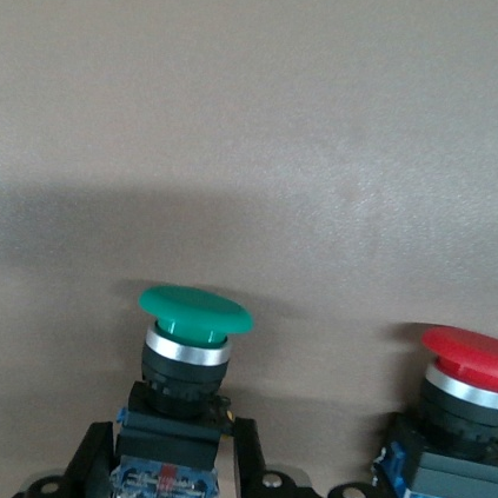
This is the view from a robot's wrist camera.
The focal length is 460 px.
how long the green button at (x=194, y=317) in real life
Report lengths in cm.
about 3.7 centimeters
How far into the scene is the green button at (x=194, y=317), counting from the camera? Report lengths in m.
about 0.148 meters
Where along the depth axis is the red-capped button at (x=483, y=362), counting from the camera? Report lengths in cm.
about 14.6 centimeters
